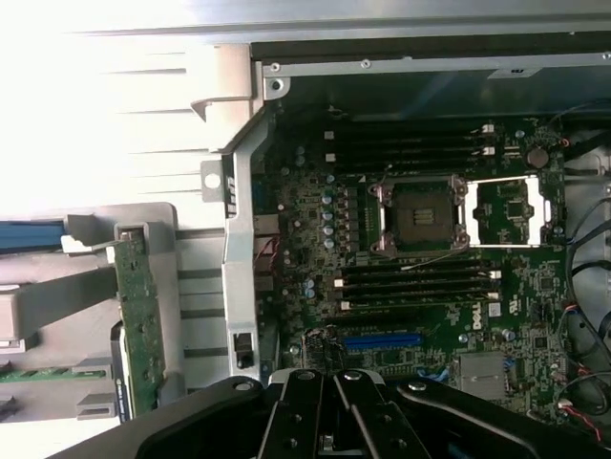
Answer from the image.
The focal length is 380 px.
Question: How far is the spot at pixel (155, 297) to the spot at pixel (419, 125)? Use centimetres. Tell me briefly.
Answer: Straight-line distance, the spot at pixel (155, 297) to the spot at pixel (419, 125): 29.5 cm.

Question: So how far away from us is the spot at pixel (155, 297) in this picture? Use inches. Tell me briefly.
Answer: In this image, the depth of the spot at pixel (155, 297) is roughly 13.7 in.

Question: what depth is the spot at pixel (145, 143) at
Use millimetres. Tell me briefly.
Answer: The spot at pixel (145, 143) appears at a camera distance of 369 mm.

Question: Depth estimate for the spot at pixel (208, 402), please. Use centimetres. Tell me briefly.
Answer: The spot at pixel (208, 402) appears at a camera distance of 9.3 cm.

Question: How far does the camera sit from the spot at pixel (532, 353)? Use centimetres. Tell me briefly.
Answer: In camera coordinates, the spot at pixel (532, 353) has a depth of 36.9 cm.

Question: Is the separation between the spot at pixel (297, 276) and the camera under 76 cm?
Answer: Yep

